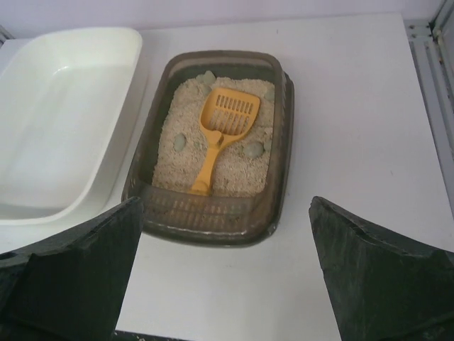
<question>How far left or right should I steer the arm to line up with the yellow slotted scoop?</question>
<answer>0.4 centimeters right</answer>
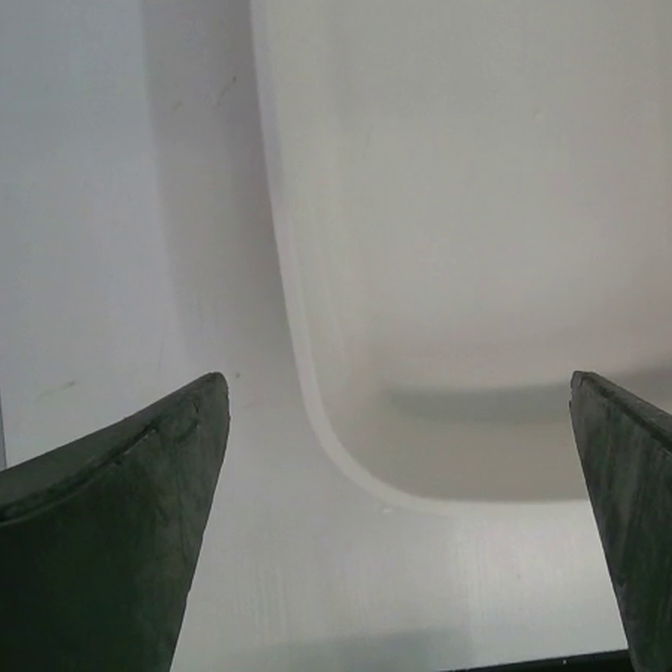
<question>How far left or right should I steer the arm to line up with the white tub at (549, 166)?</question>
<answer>9.9 centimeters right</answer>
